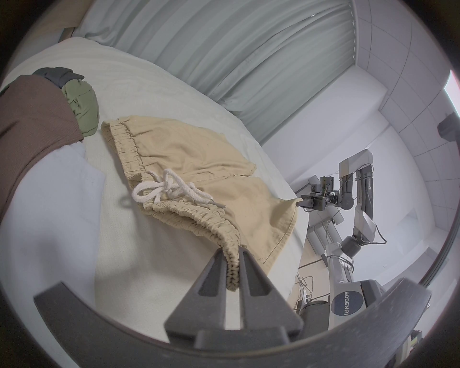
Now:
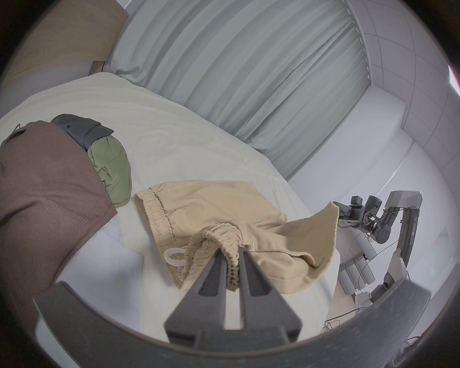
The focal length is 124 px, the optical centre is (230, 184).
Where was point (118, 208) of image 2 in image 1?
[85, 137]
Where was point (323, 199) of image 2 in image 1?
[294, 165]
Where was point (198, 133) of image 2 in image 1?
[167, 87]
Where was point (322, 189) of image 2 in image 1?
[293, 155]
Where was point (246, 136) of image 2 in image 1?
[219, 96]
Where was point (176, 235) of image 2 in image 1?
[141, 154]
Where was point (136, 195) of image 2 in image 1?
[103, 122]
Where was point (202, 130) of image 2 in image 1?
[172, 85]
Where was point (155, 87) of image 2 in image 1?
[124, 46]
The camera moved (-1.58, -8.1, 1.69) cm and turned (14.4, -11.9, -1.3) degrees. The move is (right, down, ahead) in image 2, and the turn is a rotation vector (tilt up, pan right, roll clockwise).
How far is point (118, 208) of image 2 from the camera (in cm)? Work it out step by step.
Same point in image 1: (85, 137)
Lens distortion: too large to triangulate
Estimated depth ≈ 15.3 cm
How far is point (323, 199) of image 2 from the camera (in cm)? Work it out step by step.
Same point in image 1: (294, 165)
Lens distortion: too large to triangulate
Estimated depth ≈ 185.3 cm
